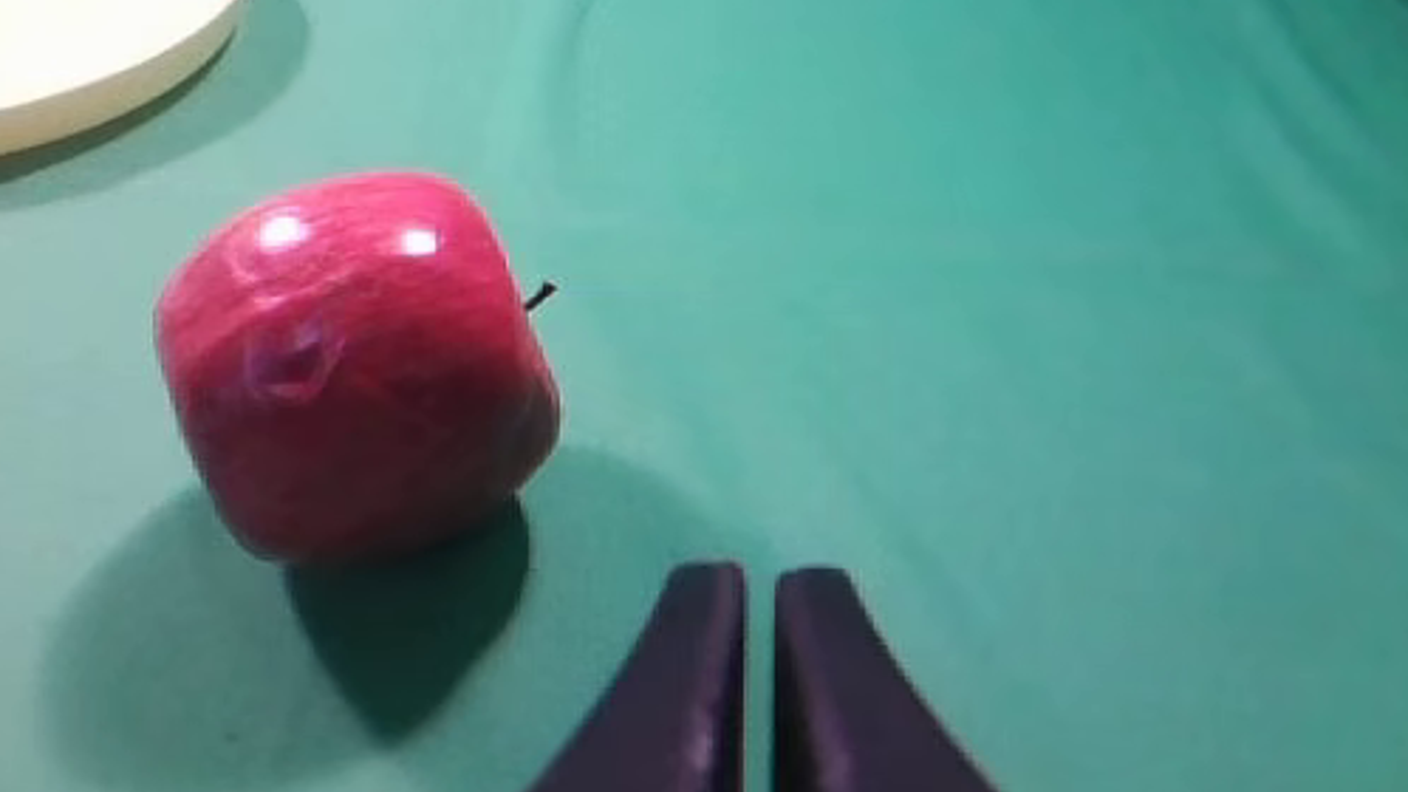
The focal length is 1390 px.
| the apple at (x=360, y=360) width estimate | 6.6 cm |
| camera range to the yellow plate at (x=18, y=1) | 48.3 cm |
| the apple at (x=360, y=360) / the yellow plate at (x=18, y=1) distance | 31.4 cm |
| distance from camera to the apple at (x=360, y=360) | 25.1 cm |
